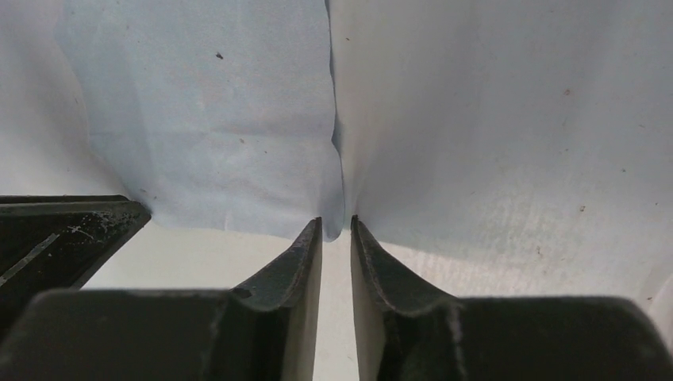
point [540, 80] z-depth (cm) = 10.5
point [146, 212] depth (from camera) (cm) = 19.5
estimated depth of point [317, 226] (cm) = 13.6
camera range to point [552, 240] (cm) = 12.4
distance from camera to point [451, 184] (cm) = 12.9
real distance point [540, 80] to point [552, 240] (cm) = 5.8
